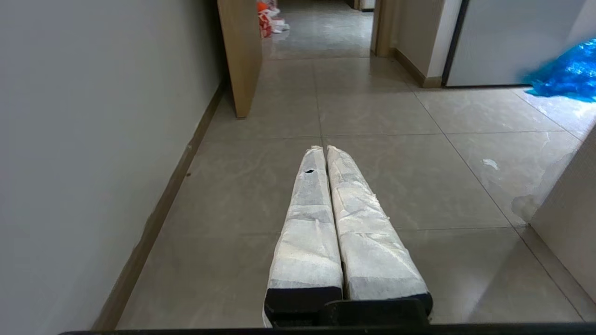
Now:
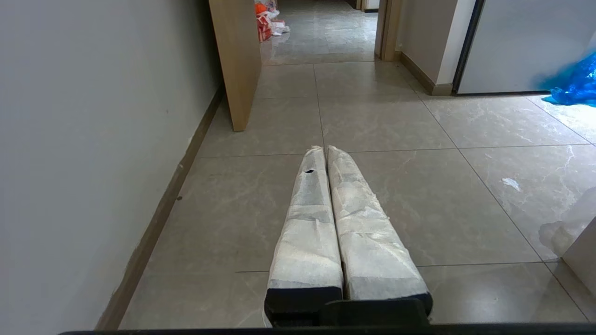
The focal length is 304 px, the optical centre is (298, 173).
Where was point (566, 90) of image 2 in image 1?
[546, 83]
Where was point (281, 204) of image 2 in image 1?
[281, 180]
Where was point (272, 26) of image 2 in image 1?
[273, 23]
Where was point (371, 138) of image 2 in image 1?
[364, 124]
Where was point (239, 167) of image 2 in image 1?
[242, 148]
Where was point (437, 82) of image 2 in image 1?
[428, 75]
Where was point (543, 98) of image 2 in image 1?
[525, 91]
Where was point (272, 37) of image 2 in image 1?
[272, 34]
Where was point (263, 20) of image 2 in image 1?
[264, 17]
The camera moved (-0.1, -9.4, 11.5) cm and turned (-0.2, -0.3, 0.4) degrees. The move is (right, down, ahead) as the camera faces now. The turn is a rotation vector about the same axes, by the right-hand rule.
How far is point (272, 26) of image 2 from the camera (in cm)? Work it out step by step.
In image 1: (273, 23)
Lens distortion: small
Without the rotation = (273, 23) rotated by (0.2, 0.3, -0.4) degrees = (274, 22)
Parallax in y = 22 - 26 = -4 px, too small to triangulate
Depth ≈ 304.3 cm
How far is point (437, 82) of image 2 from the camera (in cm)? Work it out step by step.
In image 1: (428, 75)
Lens distortion: small
Without the rotation = (428, 75) rotated by (0.2, 0.3, -0.4) degrees = (429, 73)
Parallax in y = 73 - 82 = -9 px, too small to triangulate
Depth ≈ 179.0 cm
